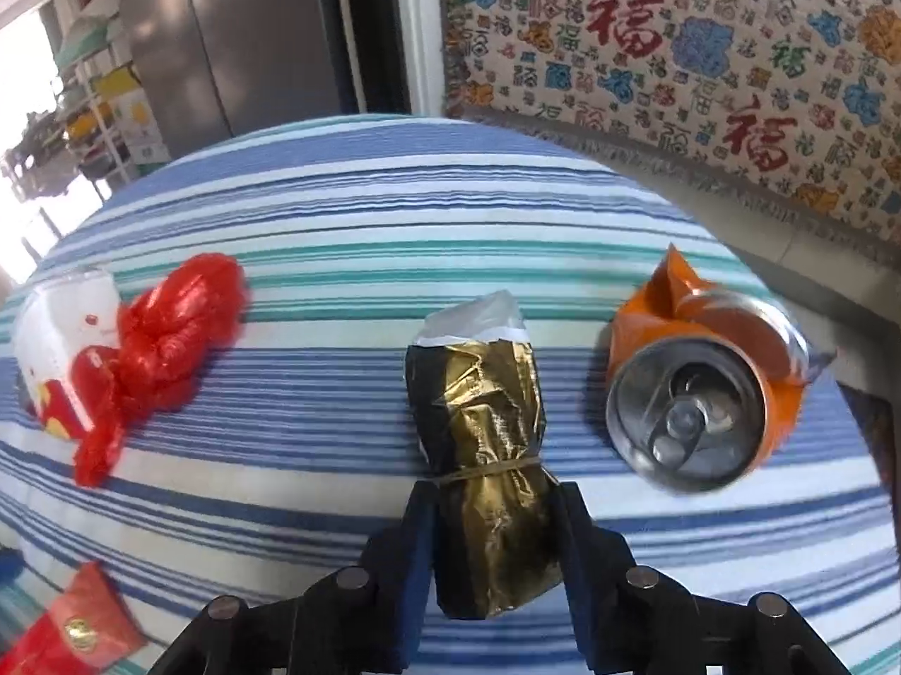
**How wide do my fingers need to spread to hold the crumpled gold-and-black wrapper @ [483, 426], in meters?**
Approximately 0.028 m.

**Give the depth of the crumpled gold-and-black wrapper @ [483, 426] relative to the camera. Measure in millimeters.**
Approximately 104 mm.

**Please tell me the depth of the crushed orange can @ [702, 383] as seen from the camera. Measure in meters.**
Approximately 0.110 m.

